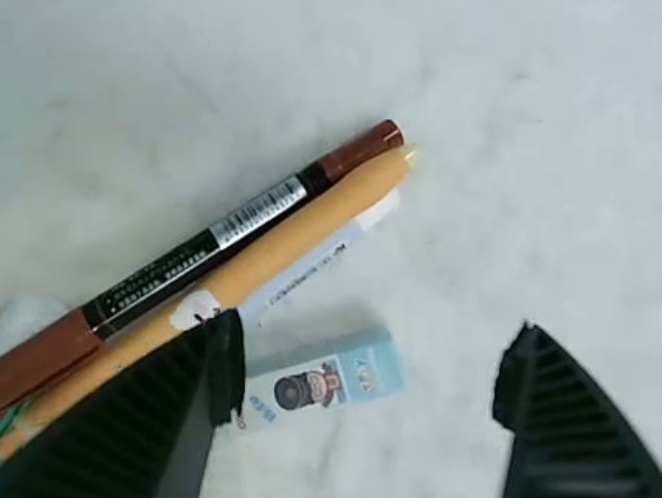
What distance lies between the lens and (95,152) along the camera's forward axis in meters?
0.20

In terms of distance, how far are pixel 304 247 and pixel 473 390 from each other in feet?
0.22

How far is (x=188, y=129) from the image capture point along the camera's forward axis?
0.20m

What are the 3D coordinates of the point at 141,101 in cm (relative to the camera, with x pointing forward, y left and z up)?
(20.4, 5.6, 4.4)

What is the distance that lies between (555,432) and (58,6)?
17.9cm

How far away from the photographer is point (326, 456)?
0.21m

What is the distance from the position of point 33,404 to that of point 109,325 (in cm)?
3.2

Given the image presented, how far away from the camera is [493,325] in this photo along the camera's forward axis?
21.0 cm

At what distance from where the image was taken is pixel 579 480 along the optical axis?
92 mm

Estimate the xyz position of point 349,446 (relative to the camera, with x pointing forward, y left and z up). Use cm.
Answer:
(21.2, -0.5, -5.9)

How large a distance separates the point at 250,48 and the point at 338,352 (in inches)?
3.61

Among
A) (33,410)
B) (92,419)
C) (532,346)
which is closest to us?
(92,419)

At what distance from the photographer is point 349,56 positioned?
203mm

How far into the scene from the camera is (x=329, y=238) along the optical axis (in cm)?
20.5

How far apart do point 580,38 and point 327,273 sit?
0.10 metres

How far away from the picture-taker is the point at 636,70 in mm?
205

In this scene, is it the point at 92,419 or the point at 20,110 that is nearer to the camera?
the point at 92,419

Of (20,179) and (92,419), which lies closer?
(92,419)

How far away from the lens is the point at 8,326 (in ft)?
0.67

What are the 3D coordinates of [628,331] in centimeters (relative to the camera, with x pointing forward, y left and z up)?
(21.1, -8.6, -2.4)

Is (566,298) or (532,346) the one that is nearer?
(532,346)

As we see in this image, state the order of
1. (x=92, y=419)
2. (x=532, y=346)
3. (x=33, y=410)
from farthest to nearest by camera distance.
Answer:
(x=33, y=410) > (x=532, y=346) > (x=92, y=419)

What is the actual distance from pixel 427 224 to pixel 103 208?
97mm
